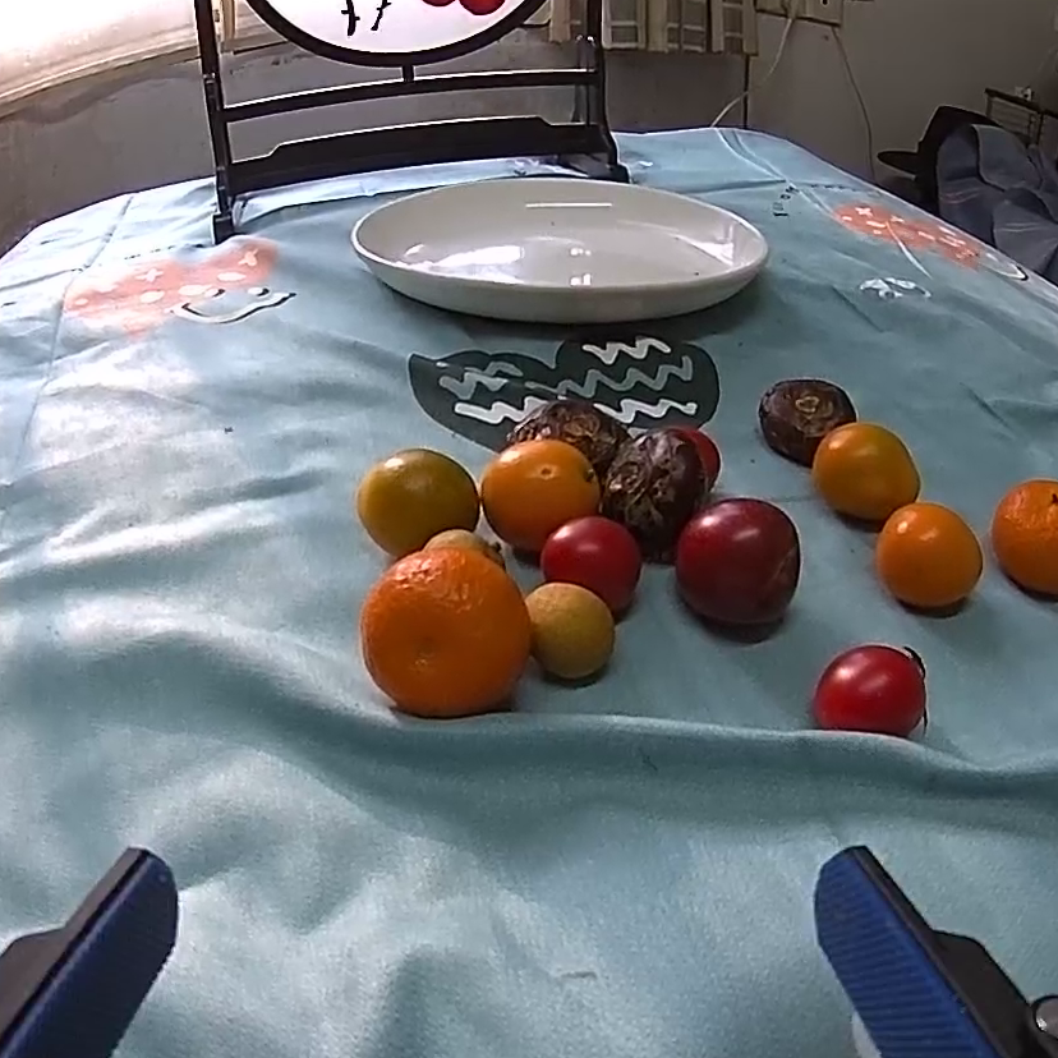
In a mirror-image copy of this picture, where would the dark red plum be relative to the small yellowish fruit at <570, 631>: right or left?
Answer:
Left
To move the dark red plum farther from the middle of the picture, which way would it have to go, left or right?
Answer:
Right
